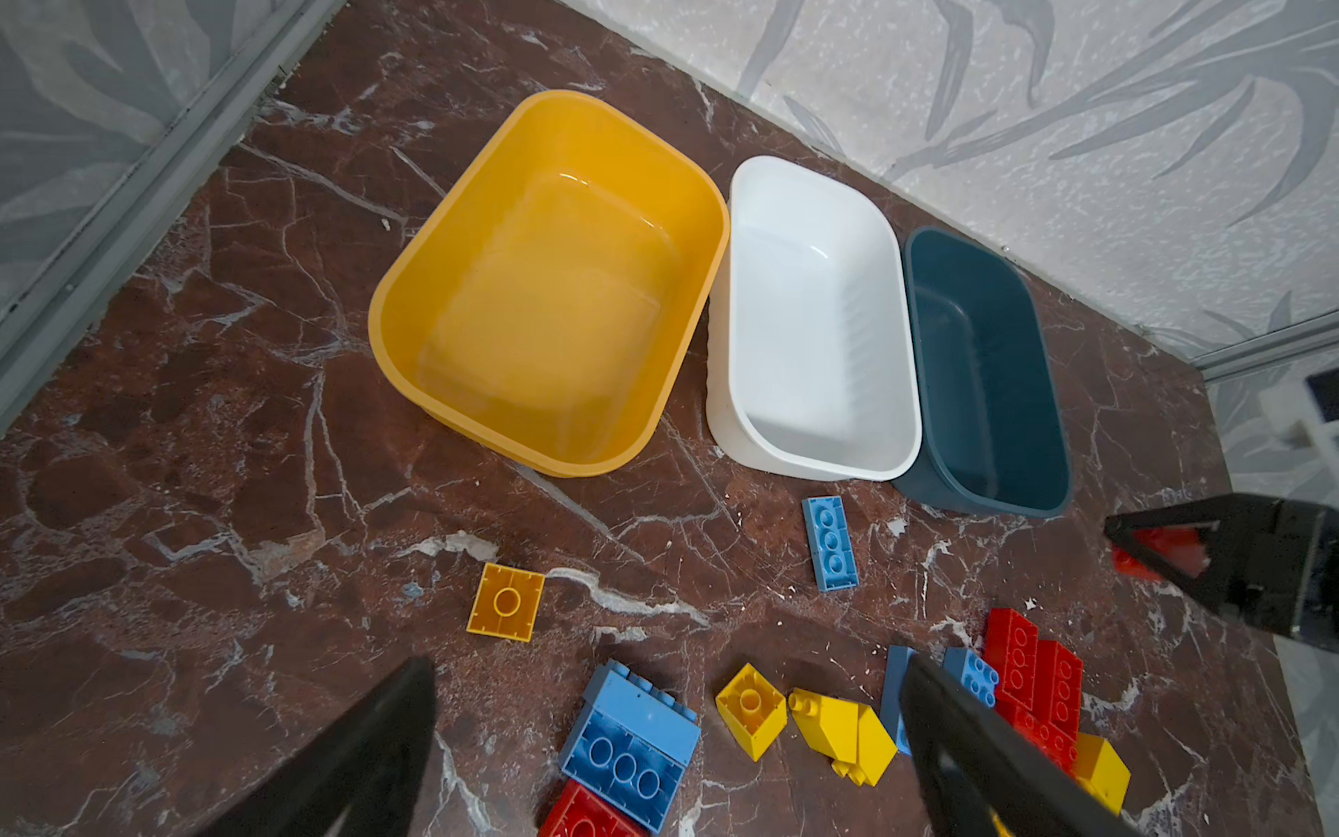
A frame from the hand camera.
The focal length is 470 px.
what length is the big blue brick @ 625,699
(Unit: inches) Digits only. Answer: 2.7
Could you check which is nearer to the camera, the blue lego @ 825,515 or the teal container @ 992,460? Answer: blue lego
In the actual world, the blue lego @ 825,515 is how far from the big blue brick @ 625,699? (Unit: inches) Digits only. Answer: 7.8
